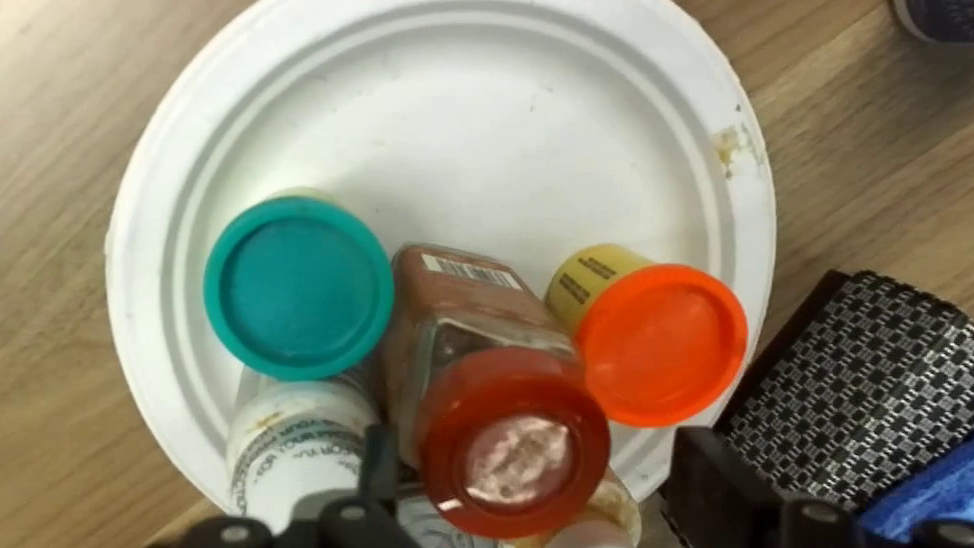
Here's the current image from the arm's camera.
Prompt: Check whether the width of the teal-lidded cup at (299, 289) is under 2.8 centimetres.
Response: no

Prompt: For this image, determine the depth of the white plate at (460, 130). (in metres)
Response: 0.235

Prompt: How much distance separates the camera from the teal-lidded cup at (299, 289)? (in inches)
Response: 7.9

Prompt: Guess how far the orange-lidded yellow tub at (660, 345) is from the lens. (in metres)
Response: 0.216

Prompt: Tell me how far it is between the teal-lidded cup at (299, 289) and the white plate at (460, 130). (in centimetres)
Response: 8.0

